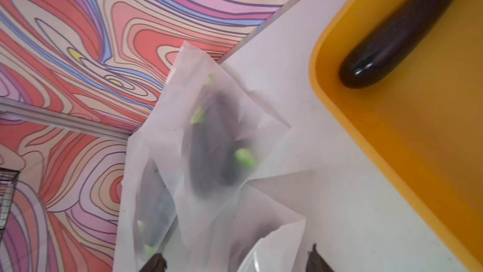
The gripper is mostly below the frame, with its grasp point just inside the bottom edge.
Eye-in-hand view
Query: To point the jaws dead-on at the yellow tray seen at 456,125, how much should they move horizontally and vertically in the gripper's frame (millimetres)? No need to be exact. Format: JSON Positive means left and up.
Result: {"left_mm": -191, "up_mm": 12}
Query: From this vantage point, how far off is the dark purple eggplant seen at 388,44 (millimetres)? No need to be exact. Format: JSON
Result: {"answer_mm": 218}
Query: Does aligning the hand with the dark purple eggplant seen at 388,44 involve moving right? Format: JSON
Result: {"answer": true}
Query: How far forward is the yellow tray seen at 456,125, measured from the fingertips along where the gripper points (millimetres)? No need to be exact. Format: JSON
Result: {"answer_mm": 117}
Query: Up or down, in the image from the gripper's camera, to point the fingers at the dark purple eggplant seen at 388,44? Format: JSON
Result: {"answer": "up"}
